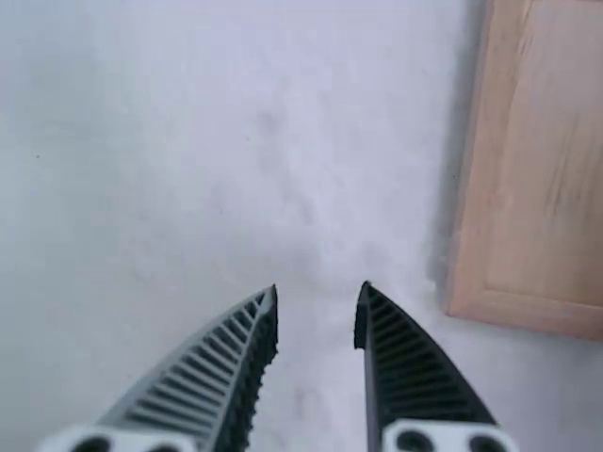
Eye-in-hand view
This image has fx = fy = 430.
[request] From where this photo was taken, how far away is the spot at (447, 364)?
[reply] 9.8 cm from the camera.
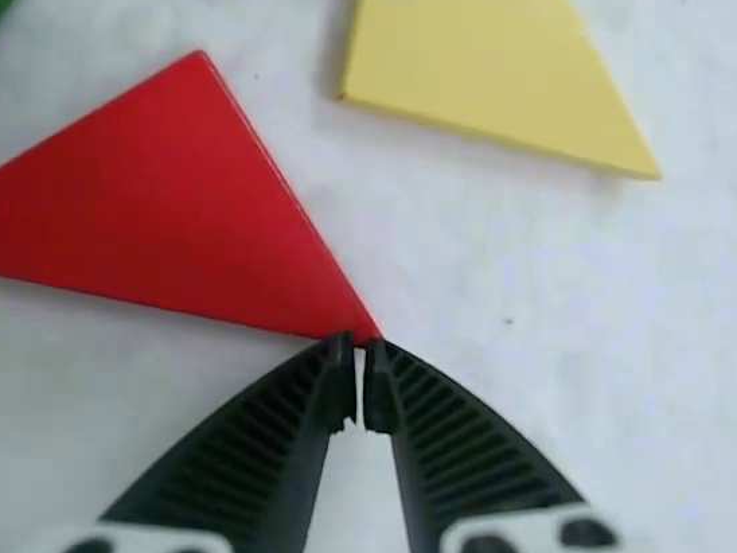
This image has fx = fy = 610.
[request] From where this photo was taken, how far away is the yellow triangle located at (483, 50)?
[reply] 11.7 cm from the camera.
